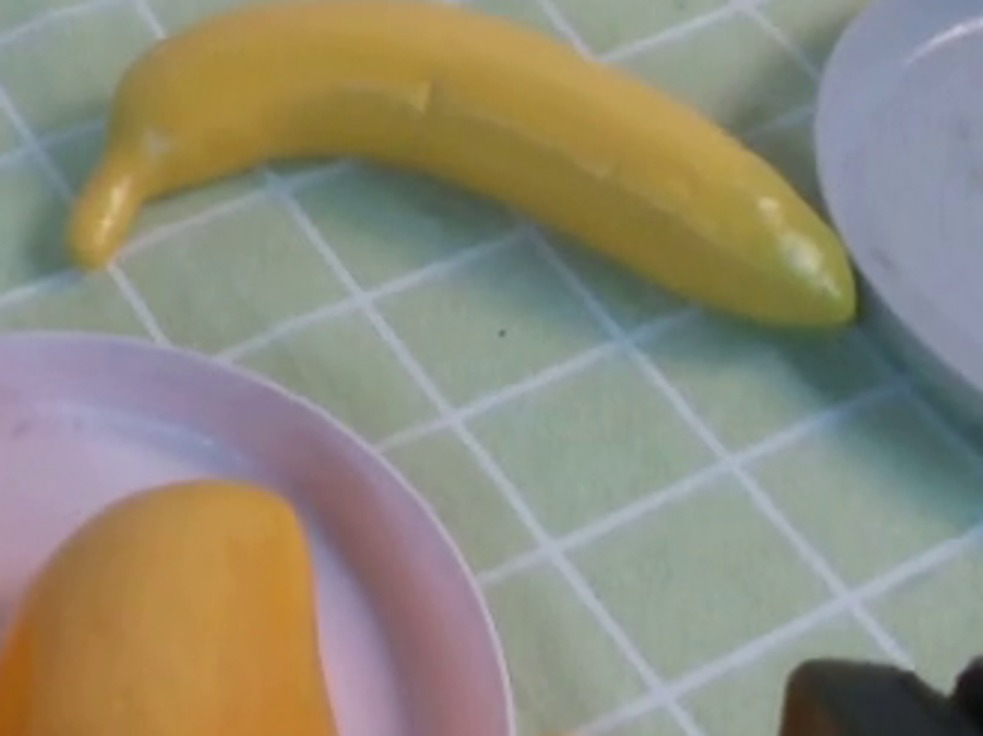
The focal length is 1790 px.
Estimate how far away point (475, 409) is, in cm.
40.6
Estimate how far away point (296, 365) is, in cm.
41.4
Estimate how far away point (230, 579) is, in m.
0.312
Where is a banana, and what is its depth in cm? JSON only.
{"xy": [442, 90], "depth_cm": 41.3}
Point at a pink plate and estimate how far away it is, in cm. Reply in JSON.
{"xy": [4, 439], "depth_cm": 39.3}
